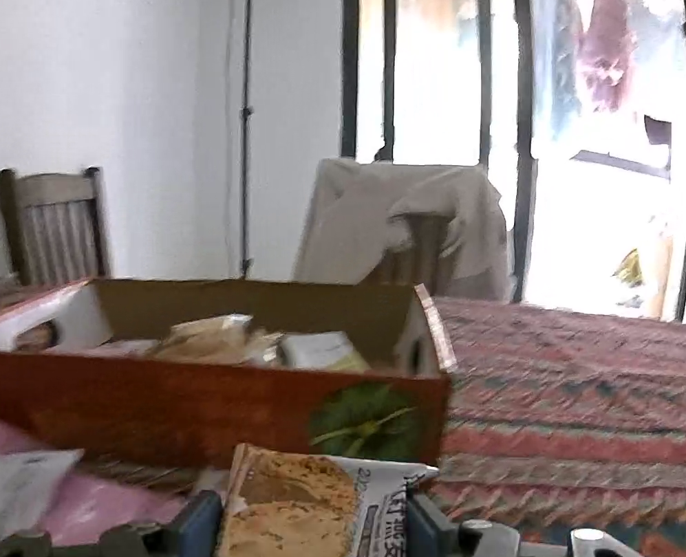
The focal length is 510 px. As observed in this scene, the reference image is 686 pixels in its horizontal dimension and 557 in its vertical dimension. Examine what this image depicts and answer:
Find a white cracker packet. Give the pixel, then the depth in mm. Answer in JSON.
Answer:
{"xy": [309, 531], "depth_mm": 117}

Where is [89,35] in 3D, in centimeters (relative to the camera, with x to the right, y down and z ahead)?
(-65.7, -69.8, 115.7)

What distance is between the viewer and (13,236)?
0.89 meters

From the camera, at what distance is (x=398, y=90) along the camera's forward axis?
203.9 centimetres

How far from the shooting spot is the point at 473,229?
1210mm

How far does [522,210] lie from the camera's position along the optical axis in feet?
6.86

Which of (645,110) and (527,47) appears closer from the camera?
(527,47)

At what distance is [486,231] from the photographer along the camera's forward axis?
1.20m

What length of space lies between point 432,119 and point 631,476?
6.597ft

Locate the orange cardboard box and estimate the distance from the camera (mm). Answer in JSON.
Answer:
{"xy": [186, 408], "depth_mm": 246}

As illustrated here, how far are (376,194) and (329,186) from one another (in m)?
0.12

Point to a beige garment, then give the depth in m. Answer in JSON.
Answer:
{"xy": [406, 229], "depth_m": 1.260}

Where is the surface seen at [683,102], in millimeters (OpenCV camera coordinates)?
(2098, -1214, 2541)

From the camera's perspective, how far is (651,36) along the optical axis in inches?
96.65

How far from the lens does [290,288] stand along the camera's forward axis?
0.46m

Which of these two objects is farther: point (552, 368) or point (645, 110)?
point (645, 110)

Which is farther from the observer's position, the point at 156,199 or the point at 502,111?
the point at 502,111

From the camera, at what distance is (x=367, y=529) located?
12.0cm

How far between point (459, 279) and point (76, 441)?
1.08 metres

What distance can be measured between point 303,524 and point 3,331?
33.1cm
